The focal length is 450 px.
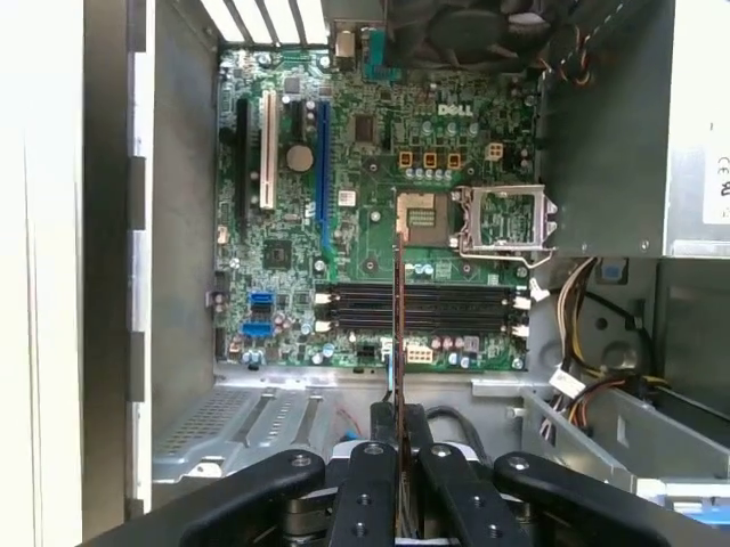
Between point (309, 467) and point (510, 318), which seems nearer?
point (309, 467)

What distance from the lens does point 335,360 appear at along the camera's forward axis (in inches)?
14.07

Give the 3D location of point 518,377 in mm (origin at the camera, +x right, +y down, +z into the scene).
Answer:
(124, 81, 367)

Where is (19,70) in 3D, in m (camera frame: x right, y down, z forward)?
(-0.273, -0.165, 0.353)

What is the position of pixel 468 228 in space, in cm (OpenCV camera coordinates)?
(7.8, -3.8, 34.3)

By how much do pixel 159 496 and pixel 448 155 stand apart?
289 mm

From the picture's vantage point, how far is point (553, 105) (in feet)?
1.10

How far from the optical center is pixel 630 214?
235mm

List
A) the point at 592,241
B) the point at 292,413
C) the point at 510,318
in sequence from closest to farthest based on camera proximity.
1. the point at 592,241
2. the point at 292,413
3. the point at 510,318

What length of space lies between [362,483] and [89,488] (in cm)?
16.8

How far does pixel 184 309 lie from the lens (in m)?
0.30

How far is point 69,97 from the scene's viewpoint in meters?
0.35

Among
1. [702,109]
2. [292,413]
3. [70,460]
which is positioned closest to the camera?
[702,109]

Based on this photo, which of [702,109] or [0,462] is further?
[0,462]

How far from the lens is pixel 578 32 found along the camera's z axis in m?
0.28

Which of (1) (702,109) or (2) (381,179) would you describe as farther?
(2) (381,179)

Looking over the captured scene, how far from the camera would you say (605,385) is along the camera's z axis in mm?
318

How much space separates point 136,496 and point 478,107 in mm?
332

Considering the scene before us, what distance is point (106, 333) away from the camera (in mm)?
197

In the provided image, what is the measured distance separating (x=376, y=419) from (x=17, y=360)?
1.177ft

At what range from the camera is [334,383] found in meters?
0.37

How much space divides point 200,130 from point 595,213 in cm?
26.8

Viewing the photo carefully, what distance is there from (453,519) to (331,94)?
32.4cm
